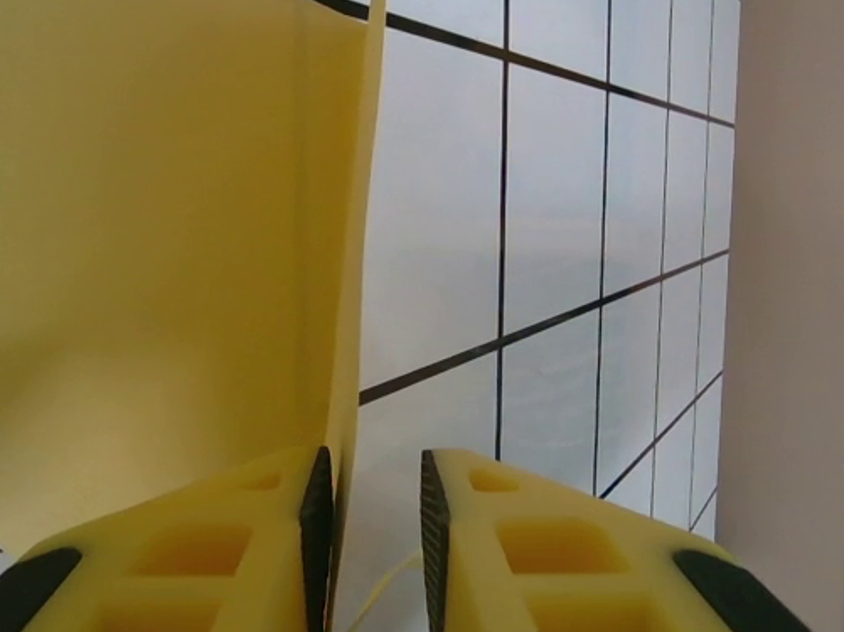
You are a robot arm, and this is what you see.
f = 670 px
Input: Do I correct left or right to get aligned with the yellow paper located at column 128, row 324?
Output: left
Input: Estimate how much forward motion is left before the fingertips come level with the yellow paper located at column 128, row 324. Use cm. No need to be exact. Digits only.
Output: 3
